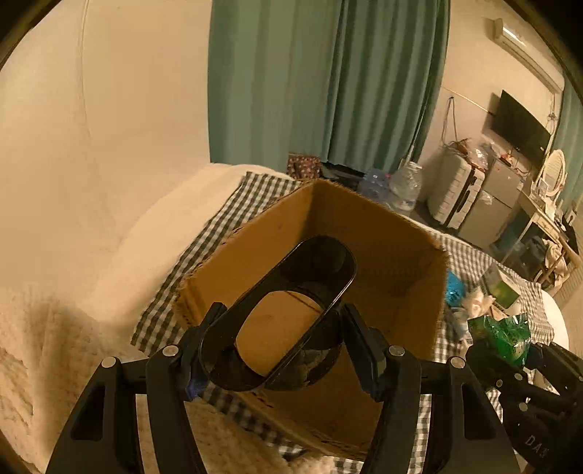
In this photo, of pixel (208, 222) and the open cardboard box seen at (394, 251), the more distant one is pixel (208, 222).
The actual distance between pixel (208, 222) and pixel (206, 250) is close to 2.8 inches.
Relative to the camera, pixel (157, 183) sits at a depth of 16.6 inches.
